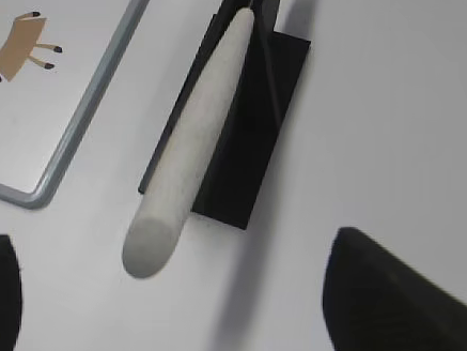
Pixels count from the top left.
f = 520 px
What's the grasp width for the pale handle, in cm? Answer: 1.8 centimetres
What's the depth to the pale handle, in cm? Answer: 19.4 centimetres
